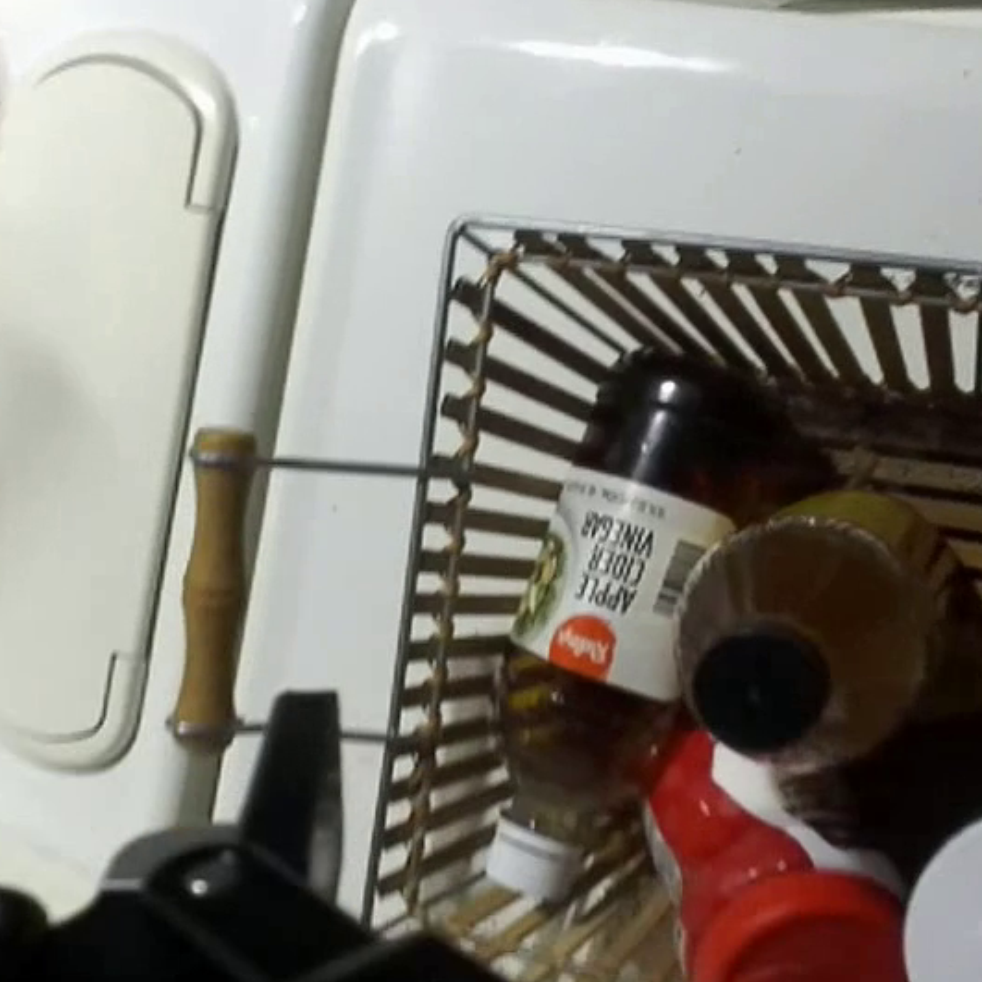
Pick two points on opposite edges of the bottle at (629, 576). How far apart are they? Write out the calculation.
Real span ≈ 17.0 cm
Edges: (514, 786), (740, 376)
Span in the image = √((740 − 514)² + (786 − 376)²) = 468 px
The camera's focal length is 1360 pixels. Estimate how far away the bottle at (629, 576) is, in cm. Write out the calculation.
Depth = focal length × real span / span in the image = 1360 × 17.0 / 468 = 49.4 cm
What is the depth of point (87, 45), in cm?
61.5
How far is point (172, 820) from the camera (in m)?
0.653
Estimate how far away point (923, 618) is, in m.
0.387
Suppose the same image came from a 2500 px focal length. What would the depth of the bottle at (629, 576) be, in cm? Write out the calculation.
Depth = focal length × real span / span in the image = 2500 × 17.0 / 468 = 90.8 cm
